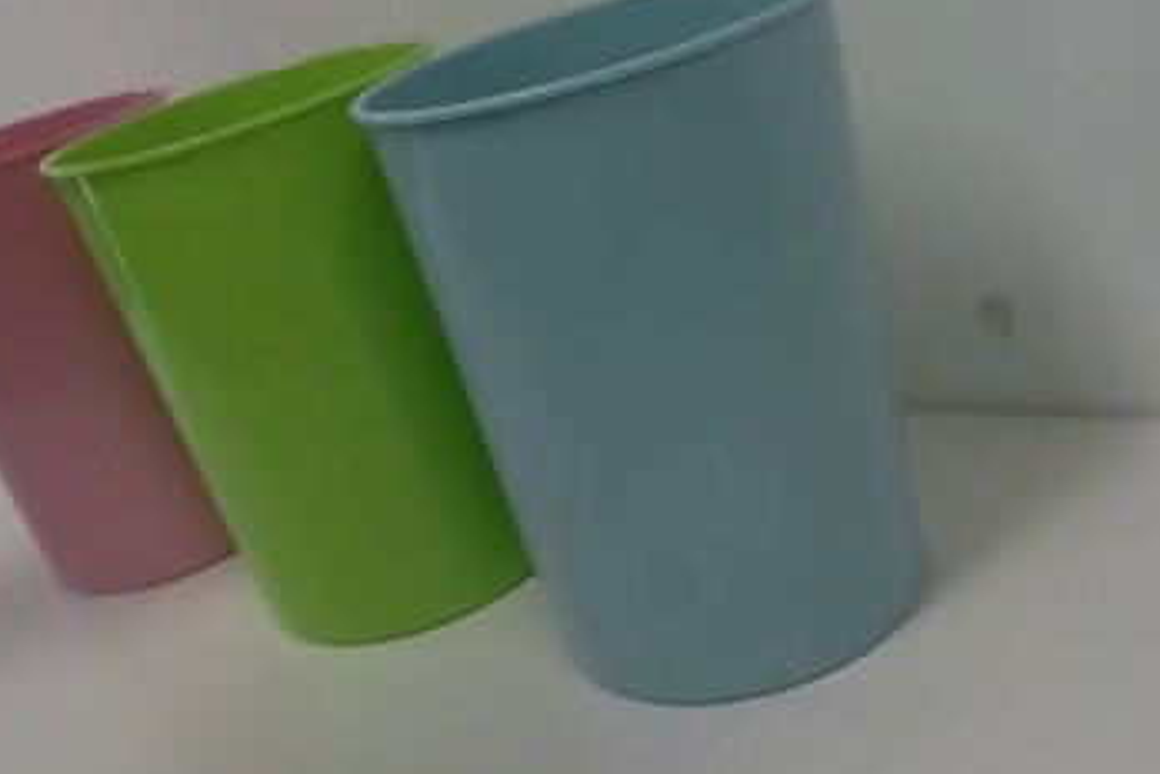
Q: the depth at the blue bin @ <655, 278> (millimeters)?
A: About 388 mm.
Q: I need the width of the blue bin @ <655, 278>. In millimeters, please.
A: It's about 138 mm across.
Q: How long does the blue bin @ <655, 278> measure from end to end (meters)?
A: I'd say 0.268 m.
